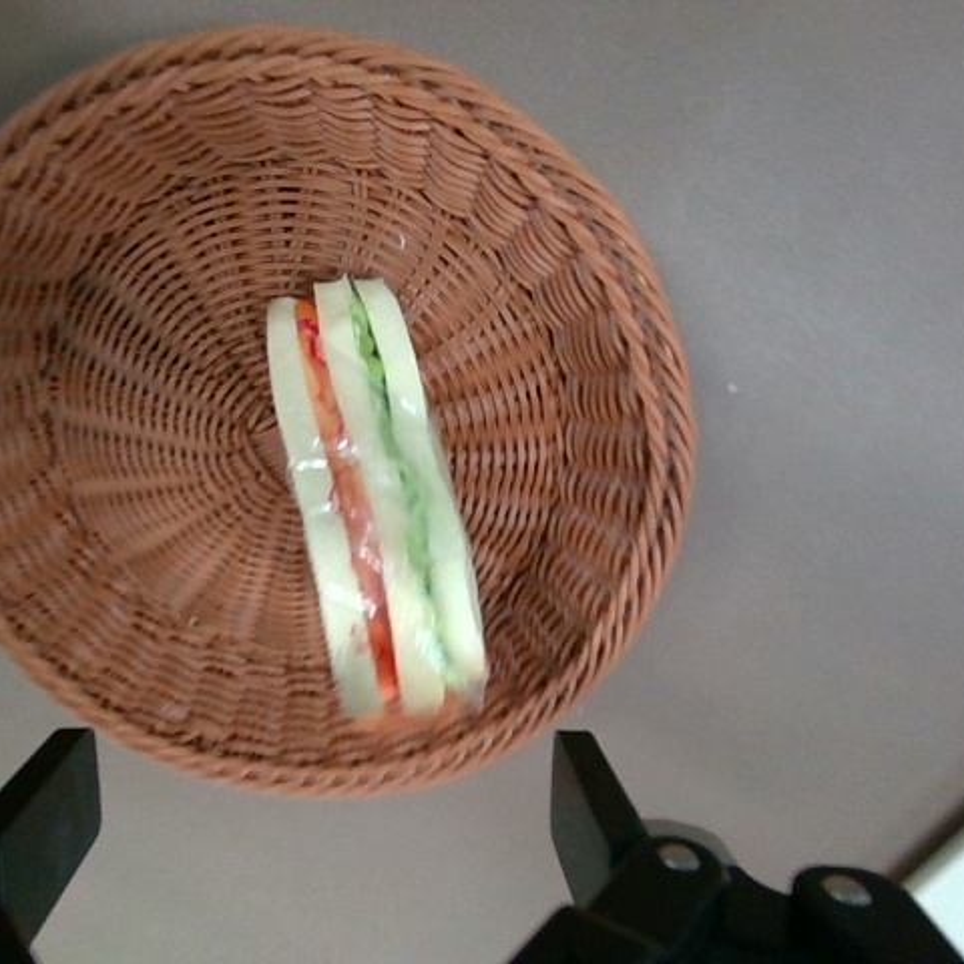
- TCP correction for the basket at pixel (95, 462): left by 11 centimetres; up by 4 centimetres
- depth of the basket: 33 centimetres
